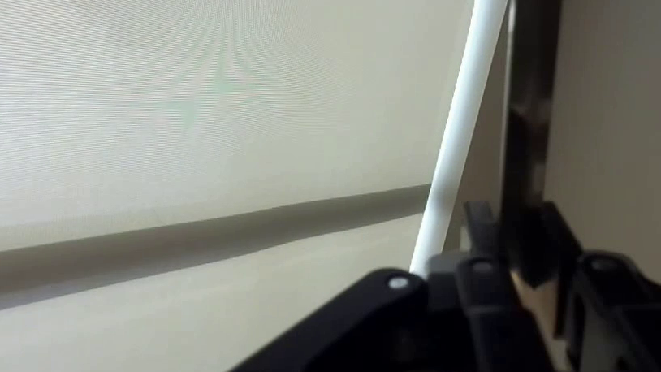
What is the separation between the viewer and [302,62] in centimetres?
95.0

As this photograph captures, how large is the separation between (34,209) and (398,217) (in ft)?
2.505

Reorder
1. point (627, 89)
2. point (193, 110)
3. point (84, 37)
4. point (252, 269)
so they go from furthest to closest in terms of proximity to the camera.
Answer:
1. point (627, 89)
2. point (252, 269)
3. point (193, 110)
4. point (84, 37)

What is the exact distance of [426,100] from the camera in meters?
1.227

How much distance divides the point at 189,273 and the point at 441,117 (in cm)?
62.9

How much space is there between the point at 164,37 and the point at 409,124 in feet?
1.906

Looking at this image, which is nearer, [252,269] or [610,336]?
[610,336]

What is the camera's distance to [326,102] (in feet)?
3.366

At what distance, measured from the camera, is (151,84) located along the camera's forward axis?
78.9 cm

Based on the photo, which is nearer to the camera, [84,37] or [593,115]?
[84,37]

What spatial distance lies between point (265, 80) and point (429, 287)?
32.20 inches

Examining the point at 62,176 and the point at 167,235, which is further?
the point at 167,235

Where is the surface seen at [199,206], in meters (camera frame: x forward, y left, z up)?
(0.928, 0.193, -0.030)

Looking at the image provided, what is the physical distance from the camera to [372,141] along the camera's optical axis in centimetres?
115.7

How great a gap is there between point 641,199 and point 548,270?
128.8 cm

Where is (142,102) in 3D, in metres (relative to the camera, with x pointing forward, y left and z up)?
(0.791, 0.236, 0.107)

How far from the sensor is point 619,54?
1.246m

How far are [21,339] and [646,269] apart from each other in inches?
46.41

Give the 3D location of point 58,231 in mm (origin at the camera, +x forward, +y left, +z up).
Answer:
(789, 332, -56)

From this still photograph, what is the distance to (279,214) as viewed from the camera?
41.65 inches

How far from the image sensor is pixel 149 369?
0.989 m

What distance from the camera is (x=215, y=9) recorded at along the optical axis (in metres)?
0.804

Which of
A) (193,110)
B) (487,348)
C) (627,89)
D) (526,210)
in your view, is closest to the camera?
(487,348)
